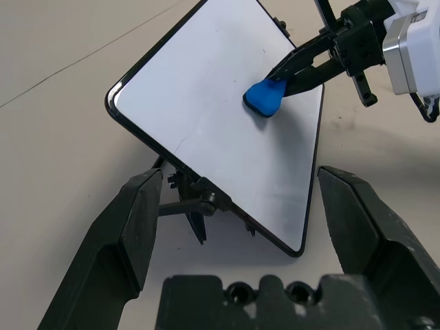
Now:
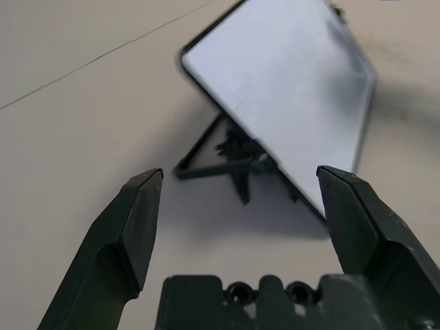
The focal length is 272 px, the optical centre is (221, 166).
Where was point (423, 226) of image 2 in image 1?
hidden
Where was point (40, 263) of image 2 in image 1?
out of view
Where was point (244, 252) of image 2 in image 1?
hidden
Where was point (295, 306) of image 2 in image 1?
on the gripper
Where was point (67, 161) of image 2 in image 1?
[10, 199]
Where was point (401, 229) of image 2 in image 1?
on the gripper
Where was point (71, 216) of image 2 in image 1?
[15, 262]
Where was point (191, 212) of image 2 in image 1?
hidden
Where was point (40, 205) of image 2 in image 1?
out of view
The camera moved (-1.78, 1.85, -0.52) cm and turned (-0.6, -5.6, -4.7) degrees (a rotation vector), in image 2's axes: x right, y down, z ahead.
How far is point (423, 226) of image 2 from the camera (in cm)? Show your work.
Match in image 1: hidden, so can't triangulate
Depth ≈ 24.9 cm
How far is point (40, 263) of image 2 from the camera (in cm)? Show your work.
Match in image 1: out of view, so can't triangulate
Depth ≈ 21.9 cm
